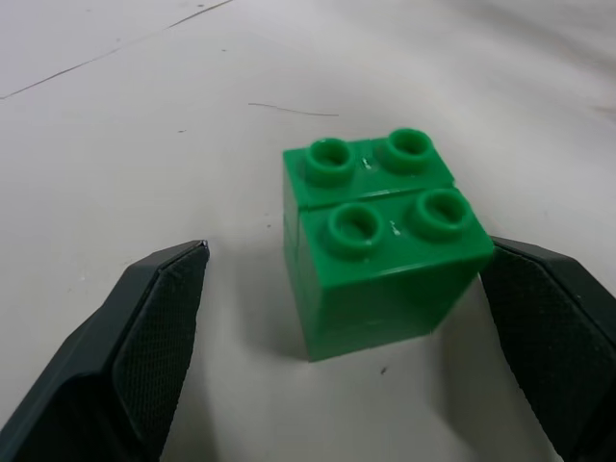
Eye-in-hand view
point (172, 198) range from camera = 11.7 cm
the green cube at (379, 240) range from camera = 6.5 cm
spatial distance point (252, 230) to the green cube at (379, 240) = 5.4 cm
